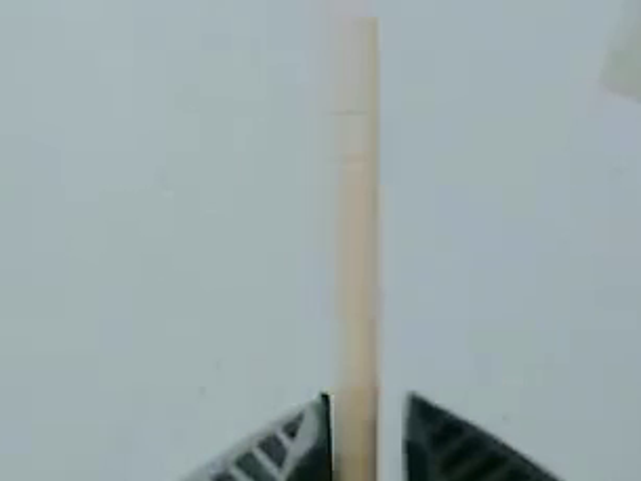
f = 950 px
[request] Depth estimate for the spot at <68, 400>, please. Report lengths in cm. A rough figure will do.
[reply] Looking through the camera, the spot at <68, 400> is about 36 cm away.
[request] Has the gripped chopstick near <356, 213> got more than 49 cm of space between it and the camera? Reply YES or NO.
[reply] NO
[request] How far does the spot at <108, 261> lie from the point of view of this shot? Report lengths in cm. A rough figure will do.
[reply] The distance between the lens and the spot at <108, 261> is 35 cm.
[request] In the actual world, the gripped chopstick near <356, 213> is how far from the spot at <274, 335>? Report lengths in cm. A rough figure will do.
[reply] A straight line from the gripped chopstick near <356, 213> to the spot at <274, 335> would be 6 cm long.
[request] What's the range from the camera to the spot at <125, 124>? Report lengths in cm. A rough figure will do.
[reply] From the look of it, the spot at <125, 124> is 35 cm from the camera.
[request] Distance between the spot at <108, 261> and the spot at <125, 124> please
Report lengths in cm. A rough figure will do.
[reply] The spot at <108, 261> and the spot at <125, 124> are 5 cm apart.
